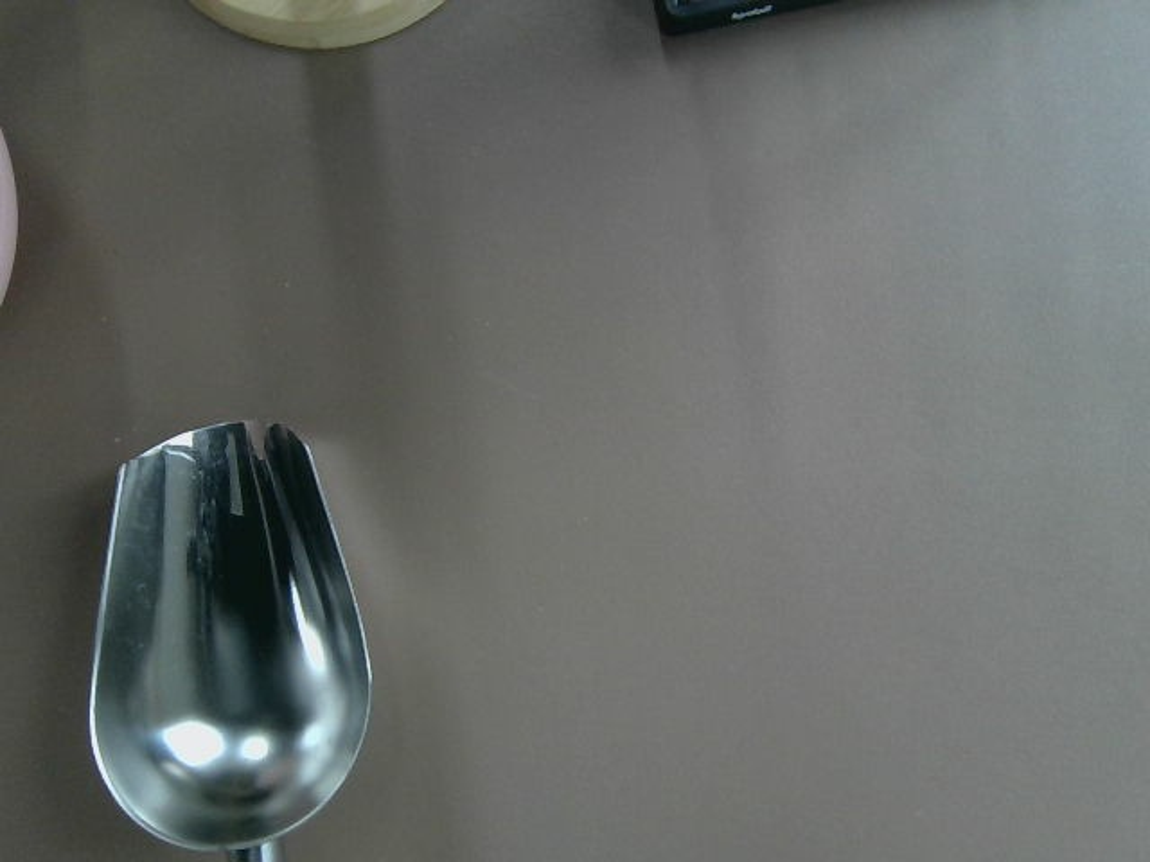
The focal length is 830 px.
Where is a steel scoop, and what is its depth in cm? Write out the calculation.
Location: (225, 647)
Endpoints: (96, 631), (367, 650)
Size in pixels = sqrt((367 - 96)**2 + (650 - 631)**2) = 272 px
Real size ~ 9.5 cm
Distance = focal length * real size / size in pixels = 830 * 9.5 / 272 = 29.0 cm
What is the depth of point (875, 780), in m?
0.34
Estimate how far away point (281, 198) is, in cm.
32.4
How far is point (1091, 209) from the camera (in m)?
0.34
